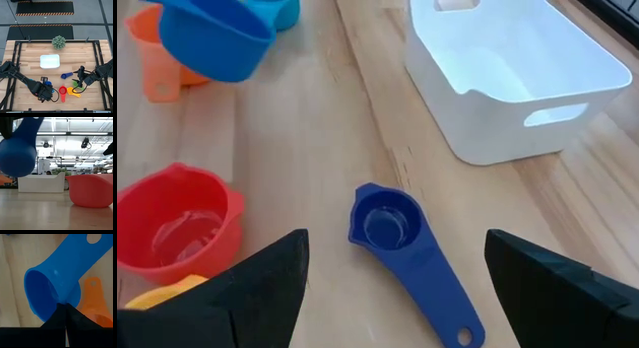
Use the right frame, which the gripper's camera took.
Operator: How far must the arm move sideways so the gripper is aligned with the red plastic cup @ (165, 225) in inches?
Robot: left by 6.5
Operator: Which way to the dark-blue small plastic scoop @ (406, 248) from the tool tip, left or right?
Robot: right
Operator: What vertical jog, in the tool frame, puts the fingertips in line with the dark-blue small plastic scoop @ (406, 248) in inches?
Robot: down by 2.7
Operator: what is distance of the red plastic cup @ (165, 225) to the camera
(in inches) Just the number.
Robot: 9.5
Operator: How far to go forward till I'm level with the dark-blue small plastic scoop @ (406, 248) in inches? Just the number.
Robot: 4.1
